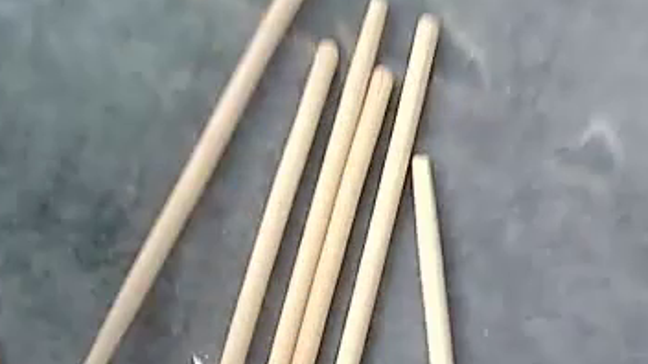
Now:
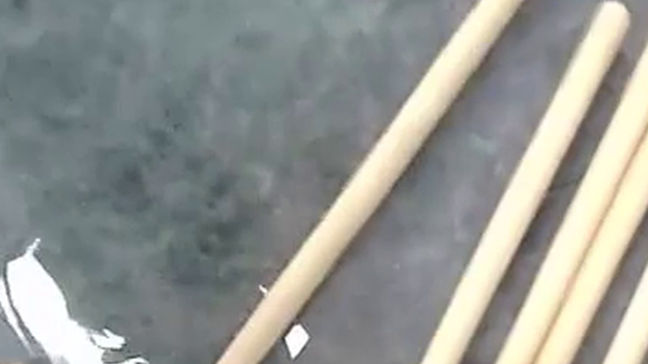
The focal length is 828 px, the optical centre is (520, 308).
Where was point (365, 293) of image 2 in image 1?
[201, 252]
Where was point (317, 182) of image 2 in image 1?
[160, 187]
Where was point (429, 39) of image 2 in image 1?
[217, 85]
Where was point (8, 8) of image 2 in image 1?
out of view
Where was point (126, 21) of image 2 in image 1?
[25, 109]
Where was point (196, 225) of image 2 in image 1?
[85, 229]
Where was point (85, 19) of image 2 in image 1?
[0, 113]
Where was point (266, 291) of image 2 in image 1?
[137, 263]
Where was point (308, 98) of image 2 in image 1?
[146, 135]
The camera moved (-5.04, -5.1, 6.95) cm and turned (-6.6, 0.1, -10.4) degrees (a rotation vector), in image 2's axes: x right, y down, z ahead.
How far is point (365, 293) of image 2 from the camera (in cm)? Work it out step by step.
In image 1: (201, 252)
Lens distortion: small
Corrected for the turn = (201, 252) rotated by (6.6, -0.1, 10.4) degrees = (218, 97)
Disparity in y = 97 - 293 = -196 px
Pixels from centre = 97 - 308 = -211 px
Depth = (focal length × move down - pixels from centre × move ahead) / disparity = (828 × (-5.1) - (-211) × 6.95) / (-196) = (-4222.8 - (-1466.45)) / (-196) = -2756.35 / (-196) = 14.1 cm
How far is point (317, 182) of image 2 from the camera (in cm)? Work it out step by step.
In image 1: (160, 187)
Lens distortion: small
Corrected for the turn = (160, 187) rotated by (6.6, -0.1, 10.4) degrees = (185, 22)
Disparity in y = 22 - 182 = -160 px
Pixels from centre = 22 - 308 = -286 px
Depth = (focal length × move down - pixels from centre × move ahead) / disparity = (828 × (-5.1) - (-286) × 6.95) / (-160) = (-4222.8 - (-1987.7)) / (-160) = -2235.1 / (-160) = 14.0 cm
